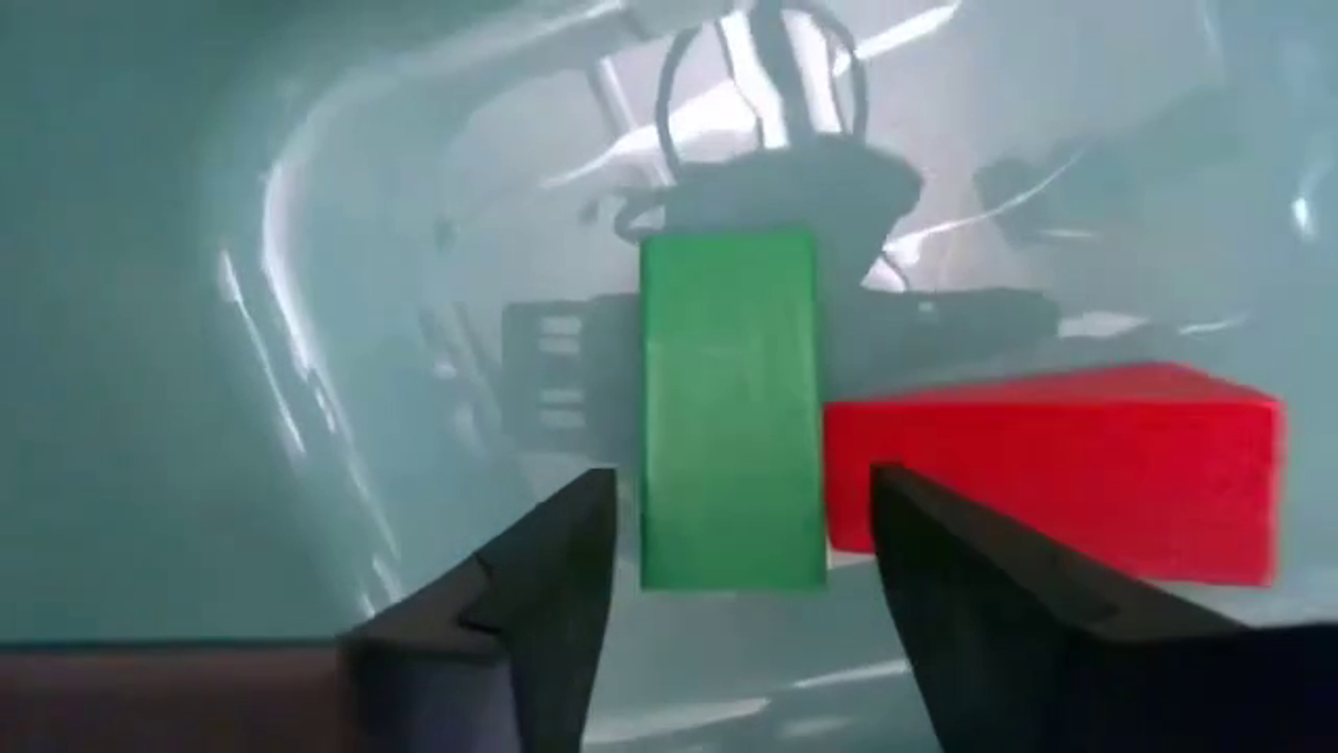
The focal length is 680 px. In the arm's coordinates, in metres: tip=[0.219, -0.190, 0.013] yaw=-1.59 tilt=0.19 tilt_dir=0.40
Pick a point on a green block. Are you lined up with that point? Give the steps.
Green block: pixel (728, 408)
Where the gripper would land: (741, 495)
Error right in the image ≈ -0.002 m
Error up in the image ≈ 0.015 m
Image right, in the arm's axes = (cos(yaw), sin(yaw)) = (cos(-1.59), sin(-1.59)) = (-0.019, -1.000)
Image up, in the arm's axes = (-sin(yaw), cos(yaw)) = (1.000, -0.019)
Move = error right * image right + error up * image up = -0.002 * (-0.019, -1.000) + 0.015 * (1.000, -0.019) = (0.015, 0.002) m
New position = tip + move = (0.219, -0.190) + (0.015, 0.002) = (0.234, -0.188) m
Distance to move = sqrt(0.015^2 + 0.002^2) = 0.015 m
Lined up (within 0.02 m)? 0.015 < 0.02, so yes
